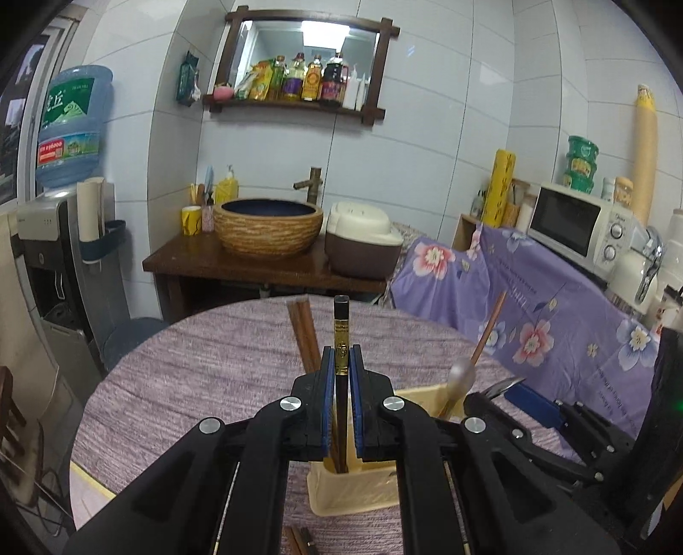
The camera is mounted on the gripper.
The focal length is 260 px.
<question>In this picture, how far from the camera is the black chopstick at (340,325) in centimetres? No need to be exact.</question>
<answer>12 cm</answer>
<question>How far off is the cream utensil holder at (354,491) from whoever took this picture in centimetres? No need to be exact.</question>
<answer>16 cm</answer>
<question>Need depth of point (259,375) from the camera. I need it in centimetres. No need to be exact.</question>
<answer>38 cm</answer>
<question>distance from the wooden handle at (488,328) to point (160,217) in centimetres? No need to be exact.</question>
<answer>99 cm</answer>
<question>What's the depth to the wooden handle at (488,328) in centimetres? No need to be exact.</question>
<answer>22 cm</answer>
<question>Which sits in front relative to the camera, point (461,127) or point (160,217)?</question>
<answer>point (160,217)</answer>
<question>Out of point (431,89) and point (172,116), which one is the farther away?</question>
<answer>point (431,89)</answer>
